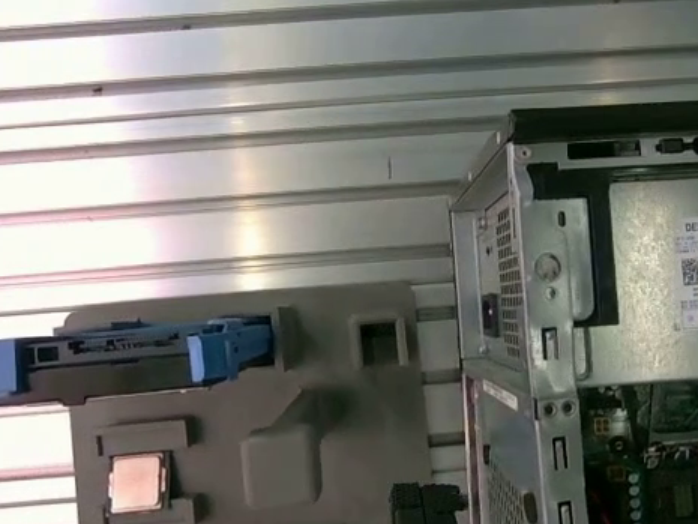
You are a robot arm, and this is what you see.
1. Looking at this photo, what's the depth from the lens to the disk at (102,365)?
0.225 m
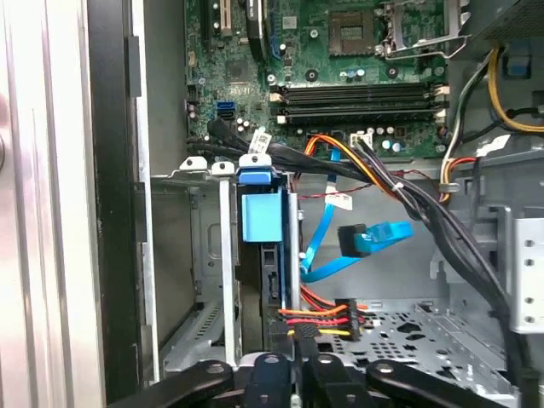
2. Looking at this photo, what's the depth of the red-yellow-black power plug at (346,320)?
0.195 m
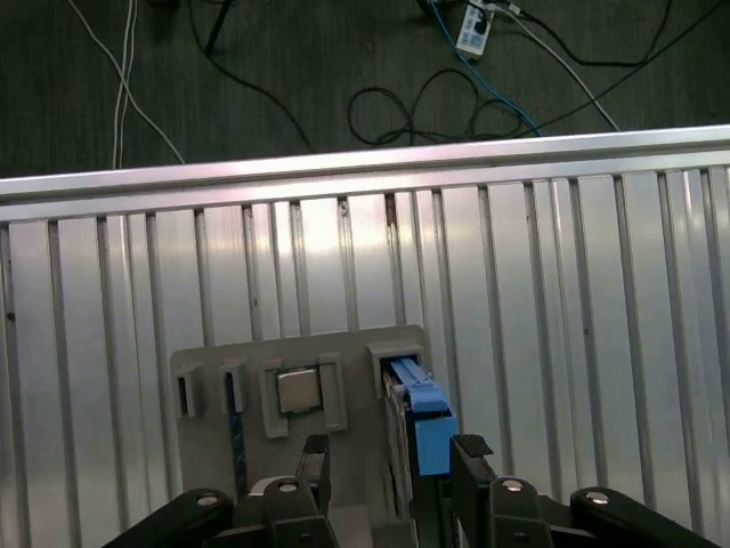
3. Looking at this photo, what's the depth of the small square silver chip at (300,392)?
0.357 m
